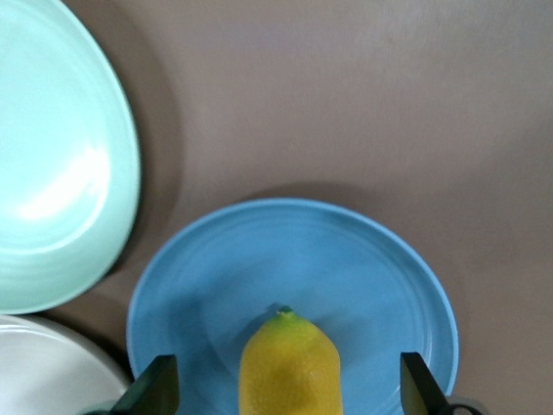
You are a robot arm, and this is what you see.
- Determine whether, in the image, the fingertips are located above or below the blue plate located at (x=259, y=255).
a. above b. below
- b
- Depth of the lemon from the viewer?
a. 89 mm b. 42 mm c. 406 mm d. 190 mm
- d
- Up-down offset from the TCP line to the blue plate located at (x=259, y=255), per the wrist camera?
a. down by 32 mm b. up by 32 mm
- b
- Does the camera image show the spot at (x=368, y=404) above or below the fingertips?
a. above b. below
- b
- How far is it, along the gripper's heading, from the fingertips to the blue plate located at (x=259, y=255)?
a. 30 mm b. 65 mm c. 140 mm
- b
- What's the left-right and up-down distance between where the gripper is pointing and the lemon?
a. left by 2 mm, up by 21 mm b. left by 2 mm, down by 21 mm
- b
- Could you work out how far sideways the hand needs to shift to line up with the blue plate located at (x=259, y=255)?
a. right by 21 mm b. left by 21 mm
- b
